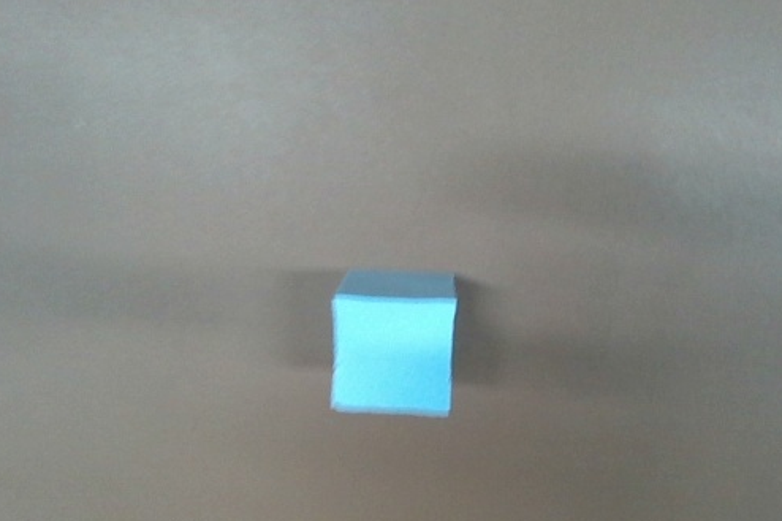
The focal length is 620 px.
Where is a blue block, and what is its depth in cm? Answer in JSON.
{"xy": [393, 344], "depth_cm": 29.5}
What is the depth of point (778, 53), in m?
0.308
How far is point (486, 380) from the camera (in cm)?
36.1
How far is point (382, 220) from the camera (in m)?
0.333
